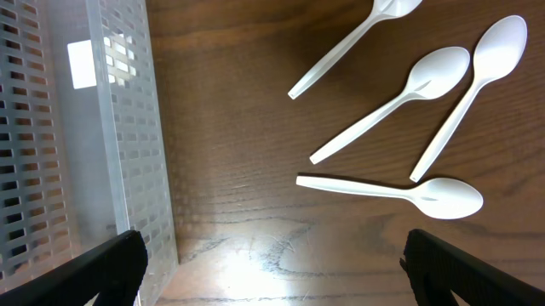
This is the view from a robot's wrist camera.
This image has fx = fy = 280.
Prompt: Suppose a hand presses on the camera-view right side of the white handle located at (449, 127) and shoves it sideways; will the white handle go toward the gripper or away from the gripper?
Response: toward the gripper

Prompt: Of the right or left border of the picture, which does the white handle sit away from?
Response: left

